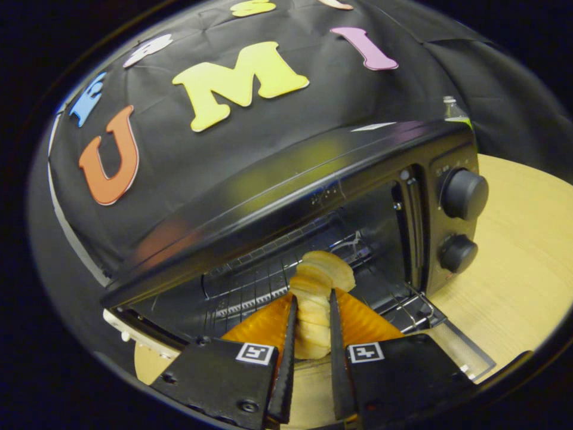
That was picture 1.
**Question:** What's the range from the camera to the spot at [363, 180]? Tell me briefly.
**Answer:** Close to 81 mm.

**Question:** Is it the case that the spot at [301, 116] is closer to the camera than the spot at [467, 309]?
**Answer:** No

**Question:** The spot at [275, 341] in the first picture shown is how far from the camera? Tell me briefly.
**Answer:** Depth: 74 mm.

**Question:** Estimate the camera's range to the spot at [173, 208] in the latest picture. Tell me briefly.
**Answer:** Looks like 487 mm.

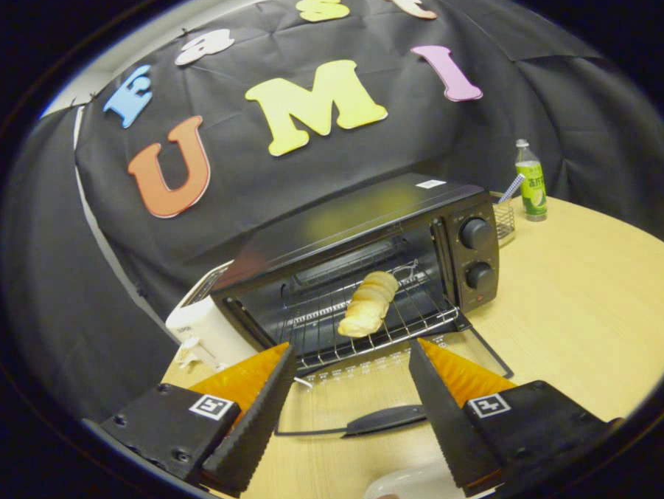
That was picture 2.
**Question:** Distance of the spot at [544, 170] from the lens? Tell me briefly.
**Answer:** Around 590 mm.

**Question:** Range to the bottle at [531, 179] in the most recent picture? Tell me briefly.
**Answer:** Close to 349 mm.

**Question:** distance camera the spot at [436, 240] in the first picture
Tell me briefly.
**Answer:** 105 mm, roughly.

